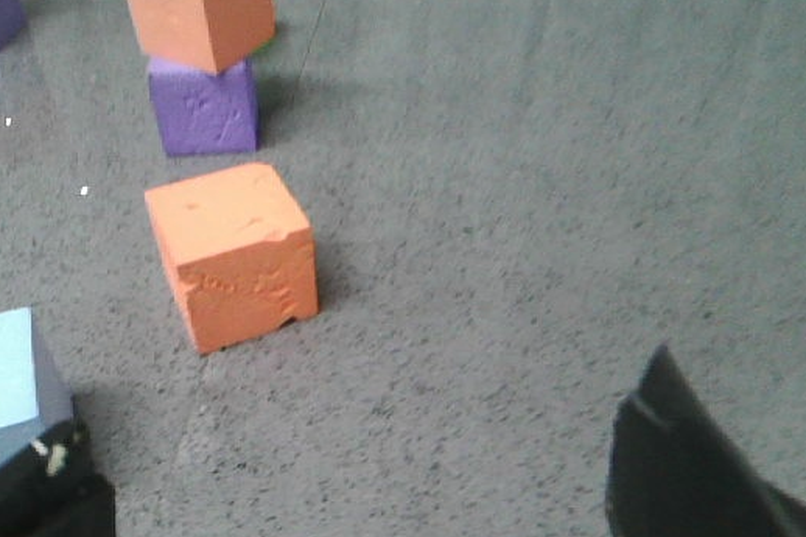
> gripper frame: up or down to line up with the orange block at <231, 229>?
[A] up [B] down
B
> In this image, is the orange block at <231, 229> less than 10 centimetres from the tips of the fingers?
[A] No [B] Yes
A
